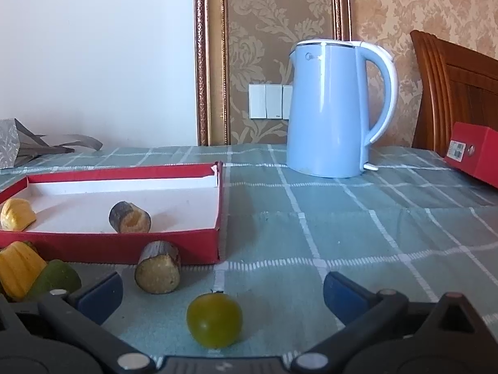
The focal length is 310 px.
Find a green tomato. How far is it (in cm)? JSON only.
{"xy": [213, 314], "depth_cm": 17.2}
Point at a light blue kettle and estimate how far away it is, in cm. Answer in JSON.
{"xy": [331, 137], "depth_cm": 47.9}
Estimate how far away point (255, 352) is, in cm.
17.3
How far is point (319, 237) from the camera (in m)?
0.307
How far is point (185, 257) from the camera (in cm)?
26.2
